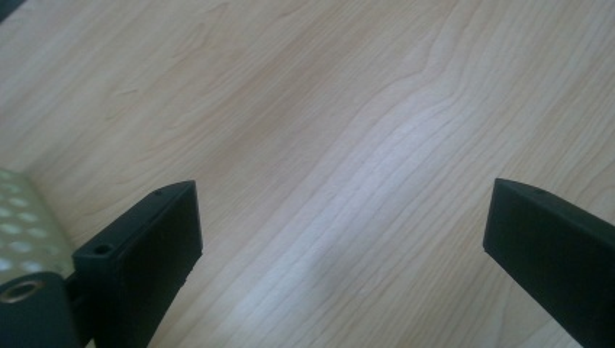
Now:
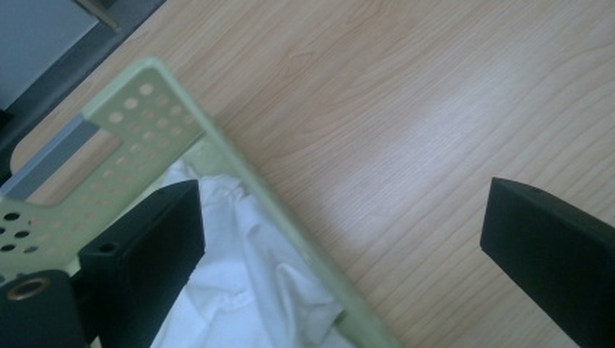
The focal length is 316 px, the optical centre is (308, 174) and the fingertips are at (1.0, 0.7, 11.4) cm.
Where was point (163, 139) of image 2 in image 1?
out of view
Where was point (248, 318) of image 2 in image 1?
out of view
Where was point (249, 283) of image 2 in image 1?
out of view
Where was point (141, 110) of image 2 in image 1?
out of view
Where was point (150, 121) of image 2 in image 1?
out of view
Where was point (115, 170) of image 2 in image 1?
out of view
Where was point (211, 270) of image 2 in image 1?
out of view
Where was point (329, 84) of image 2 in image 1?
[150, 126]
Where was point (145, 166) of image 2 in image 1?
out of view
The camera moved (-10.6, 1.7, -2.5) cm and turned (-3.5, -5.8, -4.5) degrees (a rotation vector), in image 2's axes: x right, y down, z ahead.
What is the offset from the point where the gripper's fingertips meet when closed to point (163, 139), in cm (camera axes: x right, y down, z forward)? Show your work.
Same point in image 1: out of view, so can't triangulate
Depth: about 26.1 cm
Right of the camera = (x - centre x) * depth / focal length = (163 - 308) * 26.1 / 316 = -12.0 cm
Down from the camera = (y - centre y) * depth / focal length = (139 - 174) * 26.1 / 316 = -2.9 cm
From the fingertips = (right, down, depth) - fingertips = (-12.0, -2.9, 26.1) - (1.0, 0.7, 11.4) = (-13.0, -3.6, 14.7) cm
Between the fingers? no
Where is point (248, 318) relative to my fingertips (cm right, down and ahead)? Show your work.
Same point in image 1: out of view, so can't triangulate
Depth: about 21.3 cm
Right of the camera = (x - centre x) * depth / focal length = (248 - 308) * 21.3 / 316 = -4.0 cm
Down from the camera = (y - centre y) * depth / focal length = (318 - 174) * 21.3 / 316 = 9.7 cm
From the fingertips = (right, down, depth) - fingertips = (-4.0, 9.7, 21.3) - (1.0, 0.7, 11.4) = (-5.0, 9.0, 9.9) cm
Between the fingers? no
